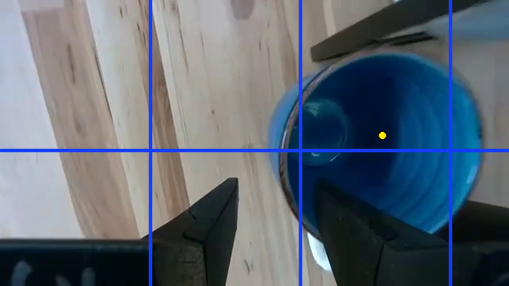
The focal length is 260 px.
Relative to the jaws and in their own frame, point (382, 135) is 7 centimetres right, 1 centimetre up and 6 centimetres forward.
